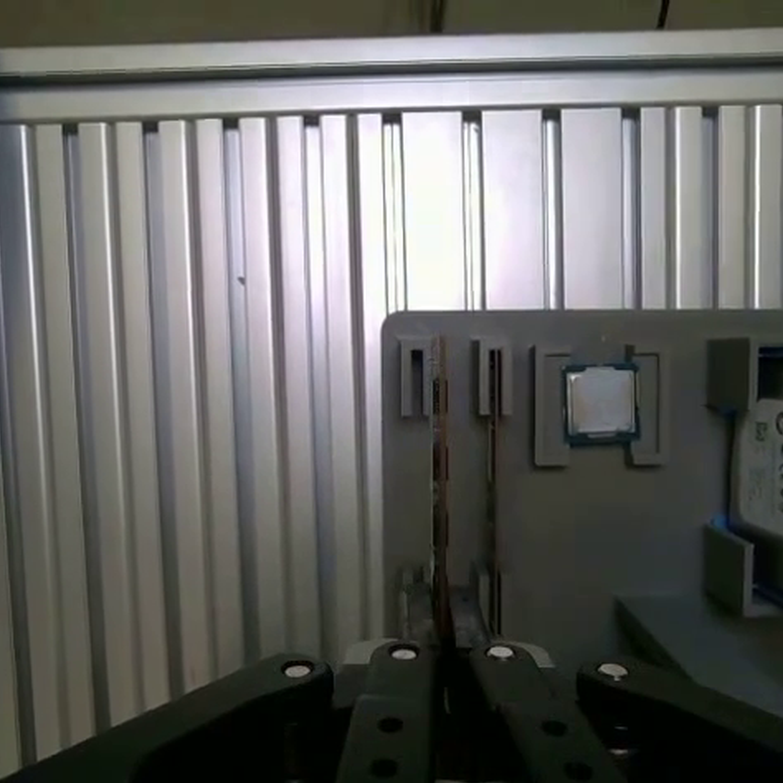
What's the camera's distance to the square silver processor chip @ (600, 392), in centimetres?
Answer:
approx. 30.8 centimetres
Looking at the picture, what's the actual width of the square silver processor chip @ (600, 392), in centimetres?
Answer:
approx. 3.2 centimetres
